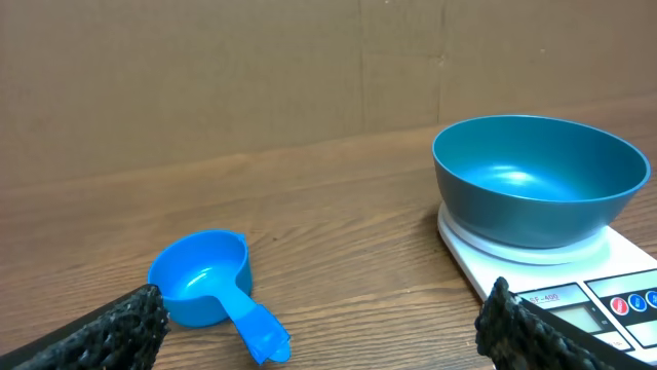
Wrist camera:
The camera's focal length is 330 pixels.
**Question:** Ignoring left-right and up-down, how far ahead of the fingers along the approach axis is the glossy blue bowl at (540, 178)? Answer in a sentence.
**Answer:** The fingertips would draw level with the glossy blue bowl at (540, 178) after a forward move of 25.3 cm.

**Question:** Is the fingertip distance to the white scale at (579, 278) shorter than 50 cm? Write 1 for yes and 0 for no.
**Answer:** 1

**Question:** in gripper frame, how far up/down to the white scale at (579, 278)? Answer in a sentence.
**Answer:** In the tool frame, the vertical correction needed to align with the white scale at (579, 278) is 11.4 cm down.

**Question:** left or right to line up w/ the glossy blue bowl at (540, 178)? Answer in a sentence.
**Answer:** Relative to my fingers, the glossy blue bowl at (540, 178) is on my right.

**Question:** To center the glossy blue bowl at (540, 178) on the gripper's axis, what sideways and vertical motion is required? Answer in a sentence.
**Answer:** The alignment correction needed for the glossy blue bowl at (540, 178) in gripper coordinates is 22.6 cm right and 7.7 cm down.

